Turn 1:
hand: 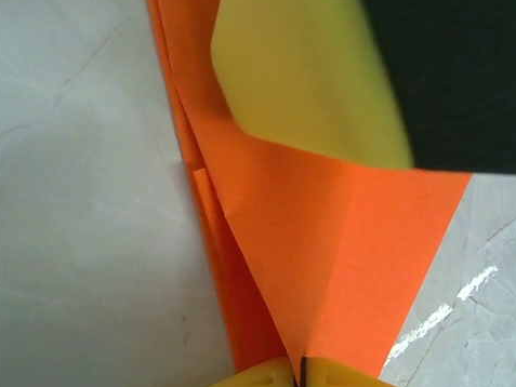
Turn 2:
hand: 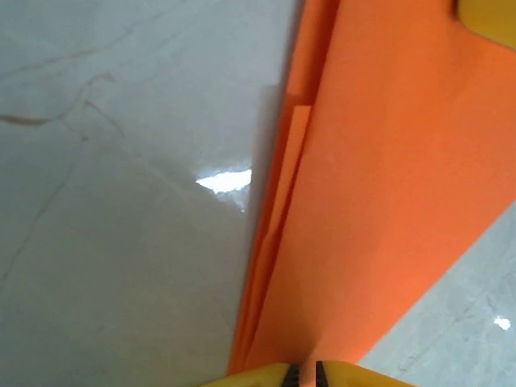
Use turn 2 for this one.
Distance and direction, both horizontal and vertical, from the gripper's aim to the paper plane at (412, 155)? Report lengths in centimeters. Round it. 2 right, 5 up
